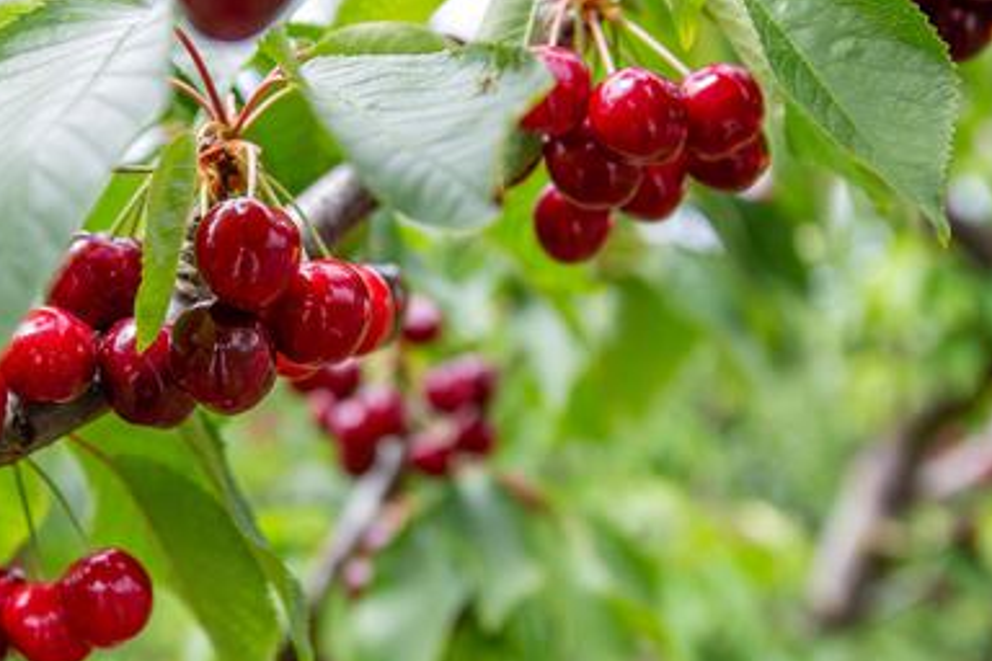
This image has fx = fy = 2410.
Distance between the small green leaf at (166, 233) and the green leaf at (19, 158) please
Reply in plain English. Measured in 3D, the distance from the small green leaf at (166, 233) to the green leaf at (19, 158) is 6.2 centimeters.
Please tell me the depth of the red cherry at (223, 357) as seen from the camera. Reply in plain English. The camera's distance to the red cherry at (223, 357) comes out to 49.5 centimeters.
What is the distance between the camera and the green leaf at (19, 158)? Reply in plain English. The green leaf at (19, 158) appears at a camera distance of 42.3 centimeters.
